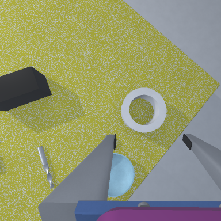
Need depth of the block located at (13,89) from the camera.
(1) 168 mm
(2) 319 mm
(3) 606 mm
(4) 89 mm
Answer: (2)
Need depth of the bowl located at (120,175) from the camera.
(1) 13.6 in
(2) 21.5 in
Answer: (1)
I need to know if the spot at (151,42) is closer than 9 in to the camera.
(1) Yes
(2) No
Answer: (2)
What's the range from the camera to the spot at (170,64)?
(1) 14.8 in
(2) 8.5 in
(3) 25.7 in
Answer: (1)
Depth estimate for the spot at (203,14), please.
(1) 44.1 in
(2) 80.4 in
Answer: (1)
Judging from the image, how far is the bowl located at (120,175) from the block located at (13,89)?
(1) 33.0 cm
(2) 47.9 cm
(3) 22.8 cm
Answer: (1)
